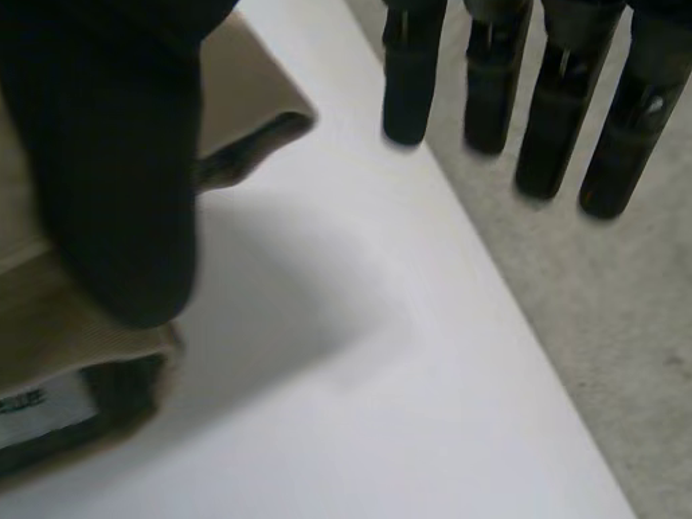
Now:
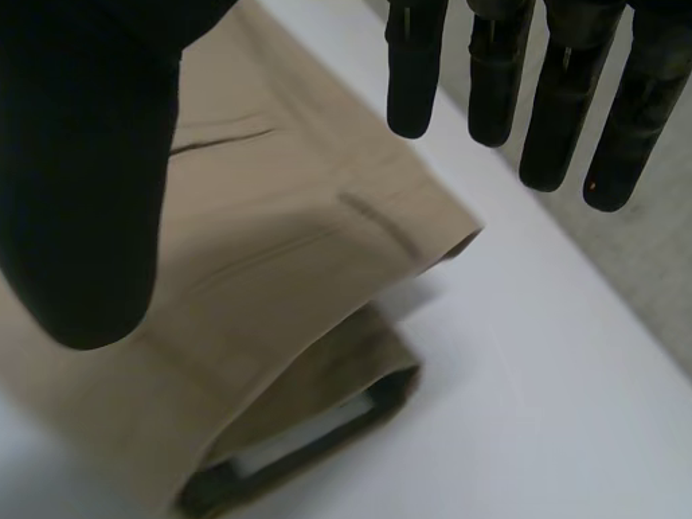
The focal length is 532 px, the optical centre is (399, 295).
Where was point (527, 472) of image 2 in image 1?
[374, 493]
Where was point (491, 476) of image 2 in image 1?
[326, 497]
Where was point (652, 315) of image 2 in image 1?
[541, 317]
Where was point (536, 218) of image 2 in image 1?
[436, 188]
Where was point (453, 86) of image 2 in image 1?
[367, 16]
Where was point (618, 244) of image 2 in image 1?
[520, 233]
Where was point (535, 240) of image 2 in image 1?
[431, 211]
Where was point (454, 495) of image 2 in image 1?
out of view
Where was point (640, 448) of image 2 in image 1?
[508, 466]
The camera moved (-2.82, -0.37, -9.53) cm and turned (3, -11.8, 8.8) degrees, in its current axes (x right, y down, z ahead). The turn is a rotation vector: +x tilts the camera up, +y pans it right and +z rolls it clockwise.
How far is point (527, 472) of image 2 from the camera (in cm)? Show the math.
Match in image 1: (374, 493)
Lens distortion: small
Without the rotation = (374, 493) rotated by (-3, 11.8, -8.8) degrees = (519, 522)
Parallax in y = 522 − 472 = 50 px
Pixels from centre = 522 − 295 = 227 px
Depth = (focal length × move down − pixels from centre × move ahead) / parallax = (532 × (-0.37) − 227 × (-9.53)) / 50 = (-196.84 − (-2163.31)) / 50 = 1966.47 / 50 = 39.3 cm
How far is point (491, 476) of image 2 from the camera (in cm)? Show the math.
Match in image 1: (326, 497)
Lens distortion: small
Without the rotation = (326, 497) rotated by (-3, 11.8, -8.8) degrees = (470, 530)
Parallax in y = 530 − 476 = 54 px
Pixels from centre = 530 − 295 = 235 px
Depth = (focal length × move down − pixels from centre × move ahead) / parallax = (532 × (-0.37) − 235 × (-9.53)) / 54 = (-196.84 − (-2239.55)) / 54 = 2042.71 / 54 = 37.8 cm
